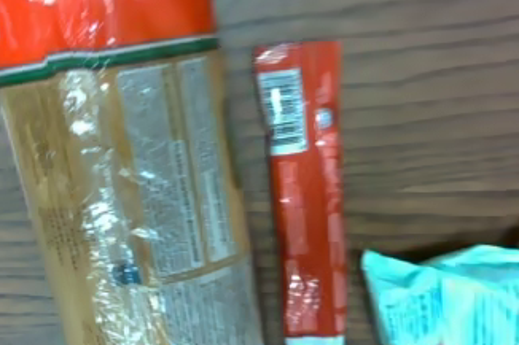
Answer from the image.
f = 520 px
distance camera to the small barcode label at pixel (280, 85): 20 cm
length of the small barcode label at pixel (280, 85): 3 cm
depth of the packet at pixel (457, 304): 21 cm
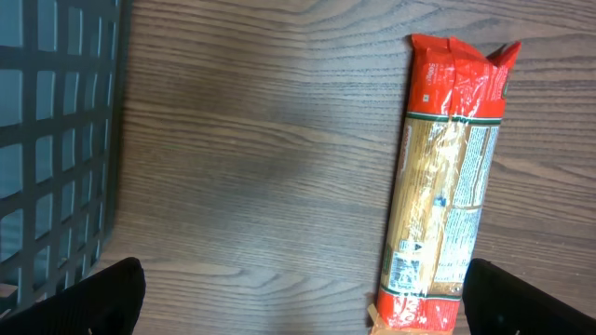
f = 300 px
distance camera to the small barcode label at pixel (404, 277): 30 cm
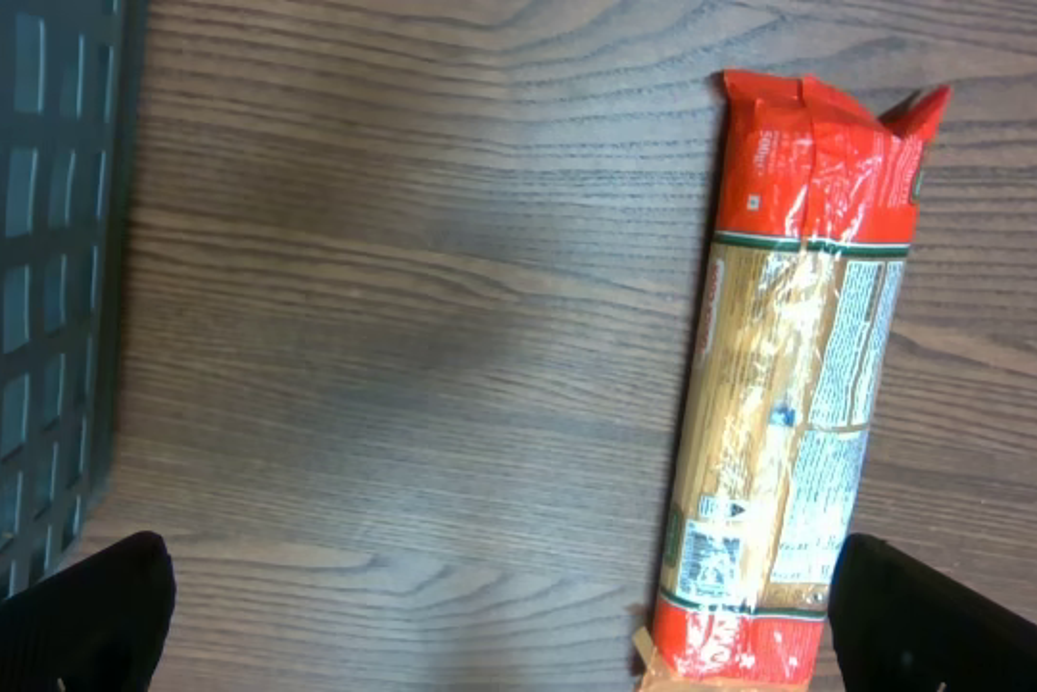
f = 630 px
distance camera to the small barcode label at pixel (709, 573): 30 cm
